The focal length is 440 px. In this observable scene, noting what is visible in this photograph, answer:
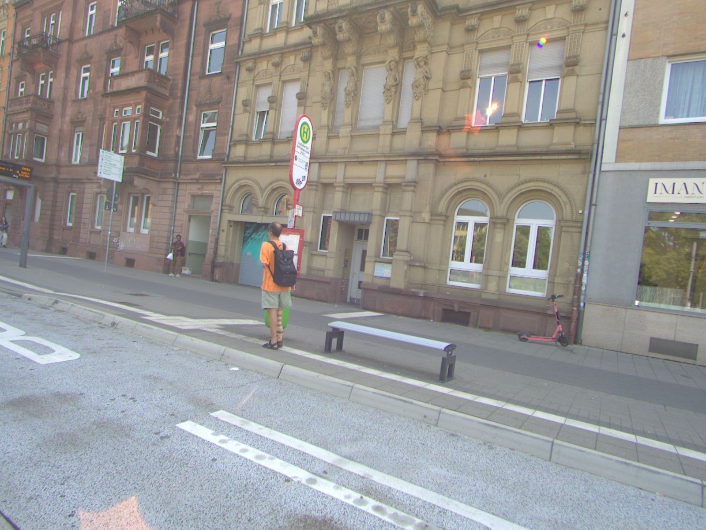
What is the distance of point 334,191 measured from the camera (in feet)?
51.1

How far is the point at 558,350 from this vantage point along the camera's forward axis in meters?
9.81

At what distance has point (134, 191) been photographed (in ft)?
69.7

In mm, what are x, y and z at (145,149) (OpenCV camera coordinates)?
(-9275, -4950, 19435)

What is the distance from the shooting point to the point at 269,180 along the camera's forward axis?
17.1 meters

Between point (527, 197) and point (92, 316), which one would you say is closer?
point (92, 316)

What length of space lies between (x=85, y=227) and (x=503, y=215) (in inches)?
865

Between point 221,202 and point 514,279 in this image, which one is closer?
point 514,279

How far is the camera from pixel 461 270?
1339cm

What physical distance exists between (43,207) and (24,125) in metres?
4.65

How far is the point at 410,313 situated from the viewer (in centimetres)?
1320

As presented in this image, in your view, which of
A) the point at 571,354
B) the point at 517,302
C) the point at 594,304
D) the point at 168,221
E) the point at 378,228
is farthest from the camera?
the point at 168,221

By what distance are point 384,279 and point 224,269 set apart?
24.9 ft

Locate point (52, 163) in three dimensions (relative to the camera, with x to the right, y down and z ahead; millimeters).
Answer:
(-17639, -5727, 25381)

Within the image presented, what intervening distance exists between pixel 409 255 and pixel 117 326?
8579mm

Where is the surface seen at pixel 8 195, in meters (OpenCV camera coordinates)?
(-23.51, -4.55, 29.36)

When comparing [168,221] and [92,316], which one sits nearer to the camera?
[92,316]

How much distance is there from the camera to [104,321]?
716 cm

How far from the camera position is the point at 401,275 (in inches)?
526

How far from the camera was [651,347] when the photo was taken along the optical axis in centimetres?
1050

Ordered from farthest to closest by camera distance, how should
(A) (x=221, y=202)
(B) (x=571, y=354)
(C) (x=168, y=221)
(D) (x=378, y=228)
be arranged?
1. (C) (x=168, y=221)
2. (A) (x=221, y=202)
3. (D) (x=378, y=228)
4. (B) (x=571, y=354)

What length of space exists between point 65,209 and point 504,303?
24.9m

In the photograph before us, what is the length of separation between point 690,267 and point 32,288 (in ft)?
78.5
